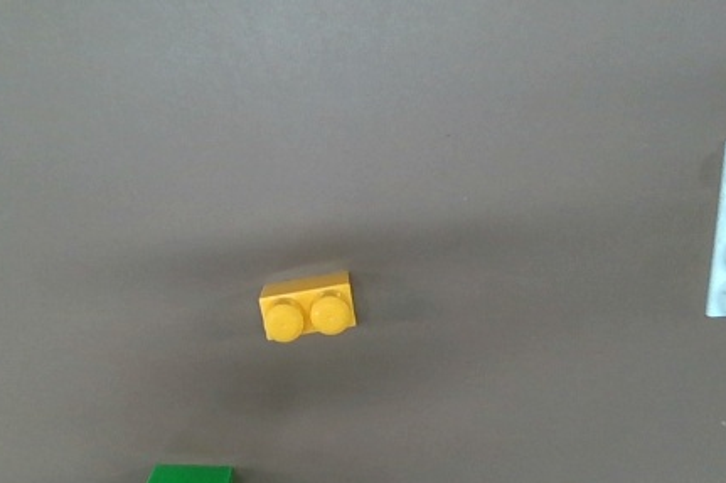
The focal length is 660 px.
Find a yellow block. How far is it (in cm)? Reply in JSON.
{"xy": [309, 305], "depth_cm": 44.0}
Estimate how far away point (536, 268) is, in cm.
47.1
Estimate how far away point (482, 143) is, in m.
0.445
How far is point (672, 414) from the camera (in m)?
0.505
